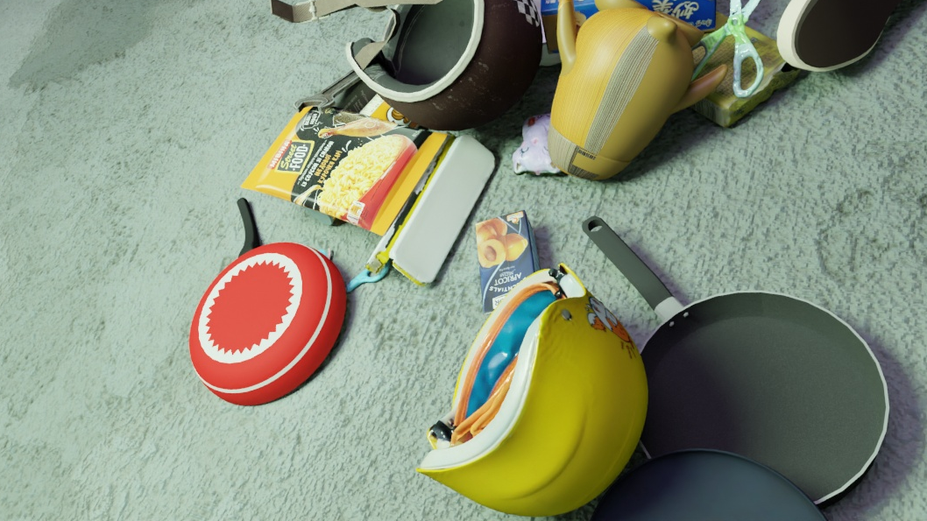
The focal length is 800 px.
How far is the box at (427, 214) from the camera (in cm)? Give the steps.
Opposite edges: (467, 135), (375, 274)
Physical span across the view ≈ 20.6 cm
Span in pixels = √((467 − 375)² + (274 − 135)²) = 167 px
Depth = focal length × physical span ÷ span in pixels = 800 × 20.6 ÷ 167 = 98.7 cm
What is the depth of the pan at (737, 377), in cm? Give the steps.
Opposite edges: (584, 232), (870, 348)
Physical span across the view ≈ 28.5 cm
Span in pixels = √((870 − 584)² + (348 − 232)²) = 309 px
Depth = focal length × physical span ÷ span in pixels = 800 × 28.5 ÷ 309 = 73.8 cm
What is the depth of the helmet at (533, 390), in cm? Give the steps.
Opposite edges: (573, 270), (461, 494)
Physical span across the view ≈ 21.8 cm
Span in pixels = √((573 − 461)² + (494 − 270)²) = 250 px
Depth = focal length × physical span ÷ span in pixels = 800 × 21.8 ÷ 250 = 69.8 cm
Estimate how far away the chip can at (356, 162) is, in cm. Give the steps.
Opposite edges: (300, 120), (413, 156)
Physical span across the view ≈ 16.1 cm
Span in pixels = √((413 − 300)² + (156 − 120)²) = 119 px
Depth = focal length × physical span ÷ span in pixels = 800 × 16.1 ÷ 119 = 108.2 cm
